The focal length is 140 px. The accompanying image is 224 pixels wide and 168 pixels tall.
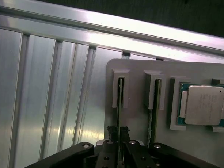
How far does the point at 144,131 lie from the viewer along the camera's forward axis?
0.17 meters

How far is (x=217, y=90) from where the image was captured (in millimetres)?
149

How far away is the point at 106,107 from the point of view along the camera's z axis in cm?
16.6

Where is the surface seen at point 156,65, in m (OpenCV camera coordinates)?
(0.051, -0.021, 0.162)

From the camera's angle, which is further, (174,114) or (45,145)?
(45,145)

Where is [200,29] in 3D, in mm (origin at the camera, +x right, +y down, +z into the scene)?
(607, -371, 979)

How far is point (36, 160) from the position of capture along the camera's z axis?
0.18 m

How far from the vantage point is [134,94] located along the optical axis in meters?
0.16

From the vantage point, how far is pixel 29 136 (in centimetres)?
18.0

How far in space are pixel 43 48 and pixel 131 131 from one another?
0.463ft

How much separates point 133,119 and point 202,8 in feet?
3.74

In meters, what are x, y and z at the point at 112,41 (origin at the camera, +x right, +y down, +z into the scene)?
(0.001, -0.049, 0.166)

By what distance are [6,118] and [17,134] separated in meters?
0.03

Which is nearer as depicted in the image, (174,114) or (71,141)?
(174,114)

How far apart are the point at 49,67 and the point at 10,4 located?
0.265 feet

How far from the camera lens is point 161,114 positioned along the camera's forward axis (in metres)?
0.17

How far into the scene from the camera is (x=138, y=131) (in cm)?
16.7

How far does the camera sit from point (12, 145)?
7.19 inches

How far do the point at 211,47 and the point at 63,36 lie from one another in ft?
0.56
